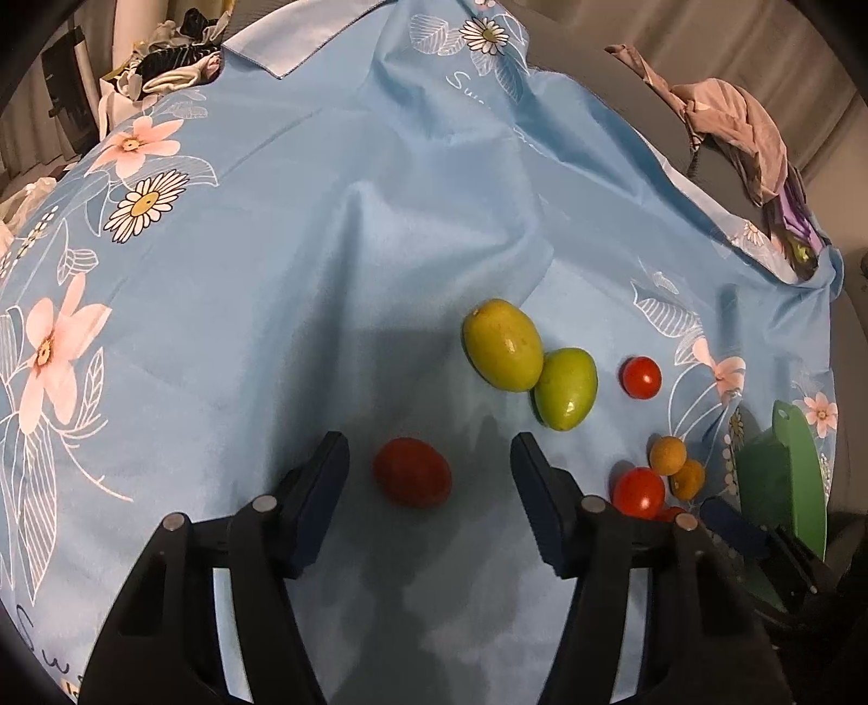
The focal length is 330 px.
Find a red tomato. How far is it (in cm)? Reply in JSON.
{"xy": [412, 479], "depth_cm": 11.1}
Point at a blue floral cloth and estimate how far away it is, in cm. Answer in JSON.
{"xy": [325, 244], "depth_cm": 13.6}
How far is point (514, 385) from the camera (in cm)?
15.0
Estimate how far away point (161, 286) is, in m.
0.12
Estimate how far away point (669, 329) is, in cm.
20.8
